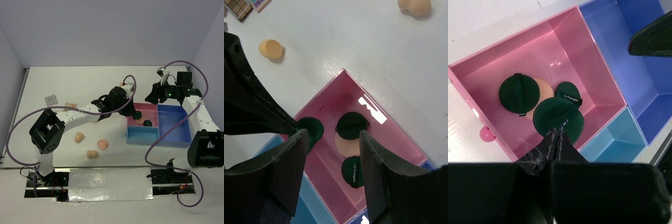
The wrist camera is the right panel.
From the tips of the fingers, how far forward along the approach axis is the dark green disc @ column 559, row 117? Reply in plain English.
Around 1.5 cm forward.
